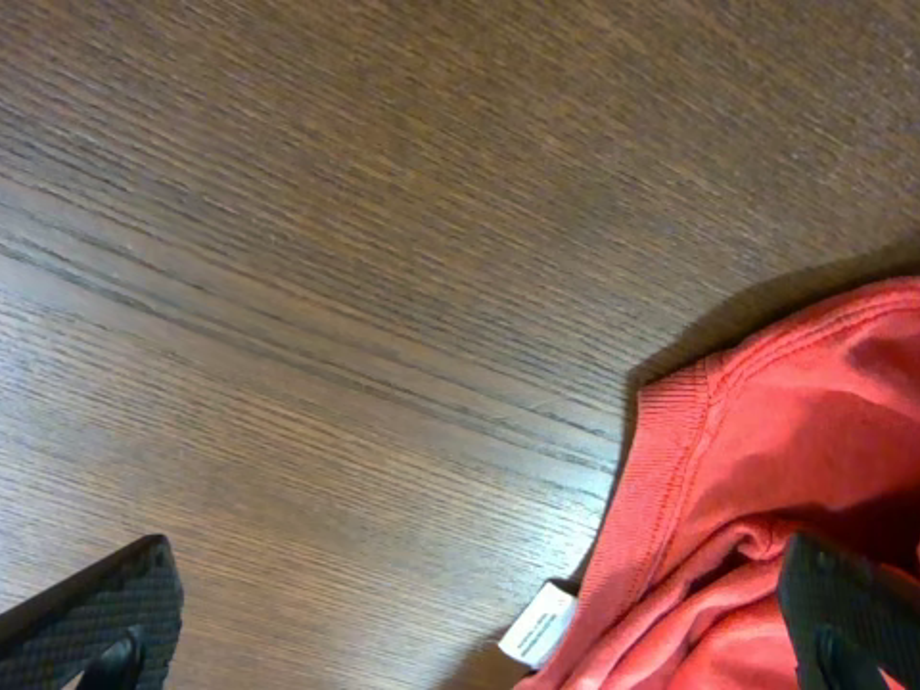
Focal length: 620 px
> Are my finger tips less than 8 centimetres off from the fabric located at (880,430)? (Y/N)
N
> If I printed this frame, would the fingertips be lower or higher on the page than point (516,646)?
higher
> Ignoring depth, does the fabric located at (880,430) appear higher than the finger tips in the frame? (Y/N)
Y
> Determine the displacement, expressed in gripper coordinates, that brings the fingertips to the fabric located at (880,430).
right 11.8 centimetres, down 3.0 centimetres, forward 8.3 centimetres
